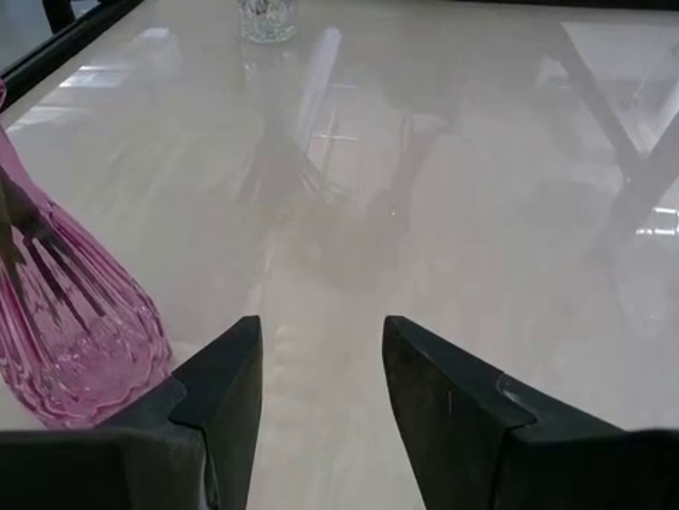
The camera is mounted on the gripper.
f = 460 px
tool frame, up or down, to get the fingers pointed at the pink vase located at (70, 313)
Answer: down
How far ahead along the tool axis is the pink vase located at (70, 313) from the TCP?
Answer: about 5.3 cm
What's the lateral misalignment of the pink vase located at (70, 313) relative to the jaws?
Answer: left 8.7 cm
